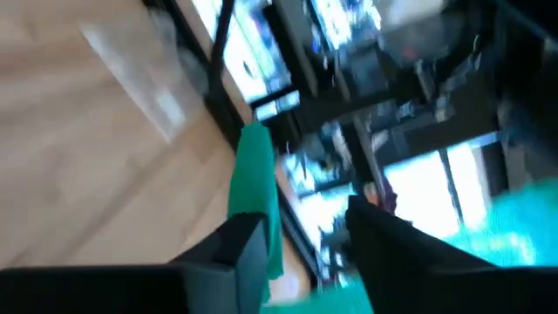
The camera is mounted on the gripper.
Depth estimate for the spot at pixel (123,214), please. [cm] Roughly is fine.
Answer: 29 centimeters.
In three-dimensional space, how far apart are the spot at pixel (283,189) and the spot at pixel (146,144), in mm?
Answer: 381 millimeters.
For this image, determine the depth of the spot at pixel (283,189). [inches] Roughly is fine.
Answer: 27 inches.
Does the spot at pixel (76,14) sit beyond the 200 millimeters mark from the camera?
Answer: Yes.
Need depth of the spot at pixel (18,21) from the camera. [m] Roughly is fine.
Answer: 0.26 meters.
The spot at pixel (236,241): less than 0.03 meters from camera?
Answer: No.
